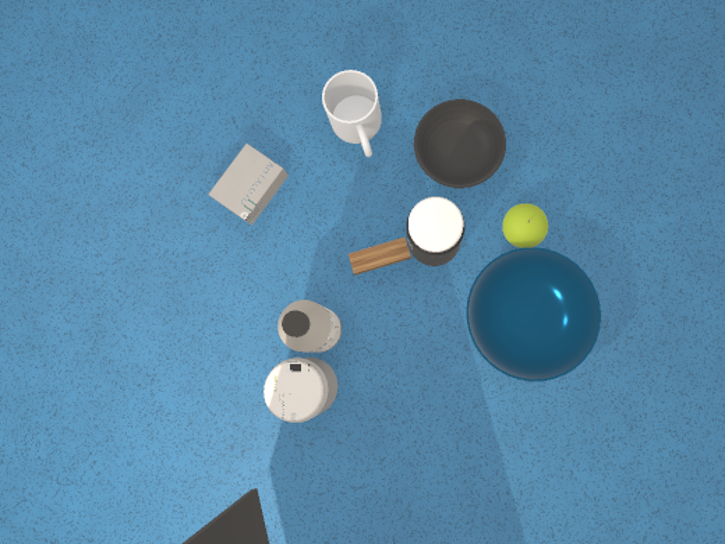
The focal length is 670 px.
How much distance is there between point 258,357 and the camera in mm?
939

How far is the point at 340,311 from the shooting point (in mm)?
937

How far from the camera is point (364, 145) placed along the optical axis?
2.929 ft

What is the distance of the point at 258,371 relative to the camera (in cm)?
93.7

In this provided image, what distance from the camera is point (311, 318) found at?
2.569ft

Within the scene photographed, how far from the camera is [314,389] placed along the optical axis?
2.647 feet

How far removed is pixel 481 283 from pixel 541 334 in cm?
11.2

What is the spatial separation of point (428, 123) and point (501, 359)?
0.34 meters

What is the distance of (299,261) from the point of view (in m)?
0.95

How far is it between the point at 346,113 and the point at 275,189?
0.15 meters

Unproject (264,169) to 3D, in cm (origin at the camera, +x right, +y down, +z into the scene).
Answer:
(-13.6, -14.3, 93.1)

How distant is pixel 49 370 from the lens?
96.3 cm

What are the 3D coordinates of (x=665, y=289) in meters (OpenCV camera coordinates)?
(0.419, 0.024, 0.900)

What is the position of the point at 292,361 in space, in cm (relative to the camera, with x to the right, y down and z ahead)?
(-8.5, 10.8, 81.4)

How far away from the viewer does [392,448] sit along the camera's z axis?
2.977ft

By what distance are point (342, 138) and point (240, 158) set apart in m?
0.15

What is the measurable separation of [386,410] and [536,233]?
313mm
